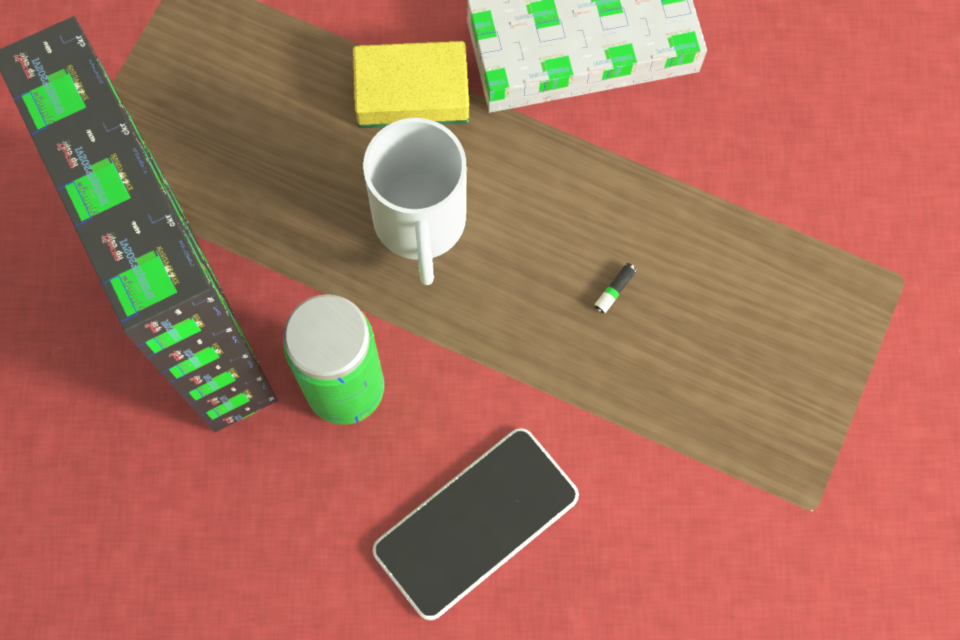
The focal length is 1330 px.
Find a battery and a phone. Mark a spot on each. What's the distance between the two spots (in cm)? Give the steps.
Battery: pixel (615, 288), depth ≈ 103.4 cm
Phone: pixel (475, 523), depth ≈ 98.4 cm
Difference across the image ≈ 20.6 cm
Depth difference = 103.4 - 98.4 = 5.0 cm
Distance = √(difference across the image² + depth difference²) = √(20.6² + 5.0²) = 21.2 cm
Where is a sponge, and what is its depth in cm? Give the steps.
Location: (410, 83)
Edges: (354, 87), (466, 82)
Size in the image = √((466 - 354)² + (87 - 82)²) = 112 px
Physical size ≈ 8.9 cm
Distance from the camera = focal length × physical size / size in the image = 1330 × 8.9 / 112 = 105.7 cm
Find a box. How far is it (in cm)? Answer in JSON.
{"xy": [132, 225], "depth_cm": 75.2}
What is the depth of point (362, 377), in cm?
90.2
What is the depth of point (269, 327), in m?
1.032
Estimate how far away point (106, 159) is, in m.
0.763
